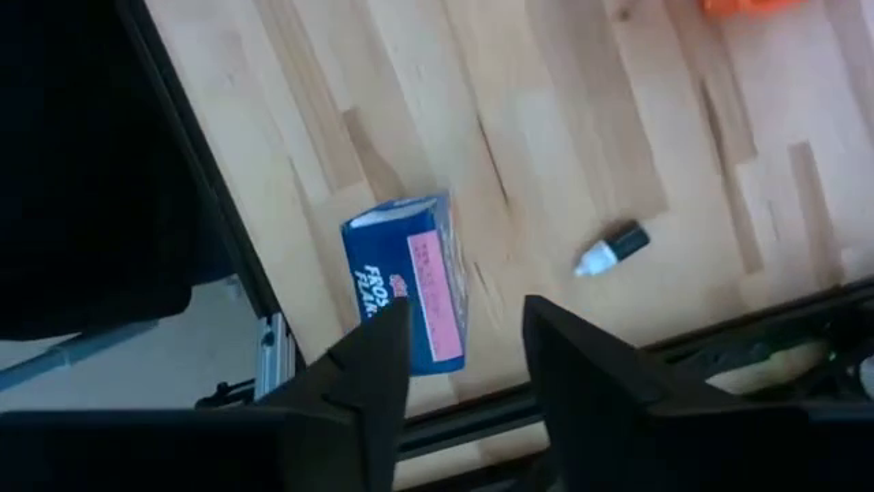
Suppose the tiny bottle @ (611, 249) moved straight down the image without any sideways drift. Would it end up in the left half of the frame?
no
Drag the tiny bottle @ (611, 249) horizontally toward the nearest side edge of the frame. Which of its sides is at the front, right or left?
right
